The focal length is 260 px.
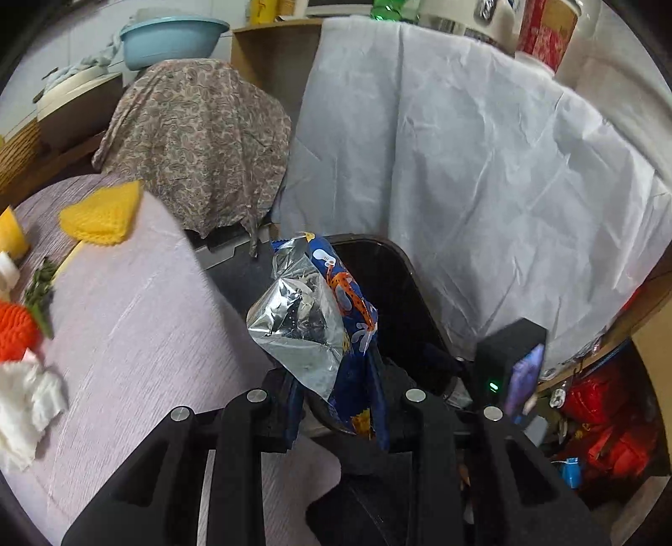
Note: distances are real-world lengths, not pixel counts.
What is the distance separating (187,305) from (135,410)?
77 millimetres

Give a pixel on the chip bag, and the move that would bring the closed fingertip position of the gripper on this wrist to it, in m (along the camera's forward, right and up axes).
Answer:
[331,318], offset (-0.039, -0.002, 0.021)

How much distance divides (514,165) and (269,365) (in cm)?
34.7

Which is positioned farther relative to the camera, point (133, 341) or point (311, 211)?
point (311, 211)

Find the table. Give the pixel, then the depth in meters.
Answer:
[139,318], 0.132 meters

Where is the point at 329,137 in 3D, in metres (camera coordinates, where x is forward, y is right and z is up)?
(0.464, -0.016, 0.292)

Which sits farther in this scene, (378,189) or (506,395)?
(378,189)

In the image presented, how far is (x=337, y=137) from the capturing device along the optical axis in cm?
45.0

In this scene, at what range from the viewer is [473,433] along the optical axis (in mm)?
62

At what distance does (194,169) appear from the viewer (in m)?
0.58

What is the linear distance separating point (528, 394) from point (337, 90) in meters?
0.54

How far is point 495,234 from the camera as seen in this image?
0.29 metres

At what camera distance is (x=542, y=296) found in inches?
10.13

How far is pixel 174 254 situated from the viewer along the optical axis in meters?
0.17

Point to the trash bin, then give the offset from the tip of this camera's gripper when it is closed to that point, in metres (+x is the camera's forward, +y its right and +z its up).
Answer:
(402, 269), offset (0.285, 0.109, 0.056)

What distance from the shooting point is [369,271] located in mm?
480

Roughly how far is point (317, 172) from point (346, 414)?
52.8cm

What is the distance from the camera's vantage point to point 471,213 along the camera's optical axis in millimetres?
311

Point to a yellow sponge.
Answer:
(100, 214)

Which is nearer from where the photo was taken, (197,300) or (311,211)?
(197,300)

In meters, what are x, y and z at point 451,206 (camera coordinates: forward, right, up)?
(0.334, 0.165, 0.107)
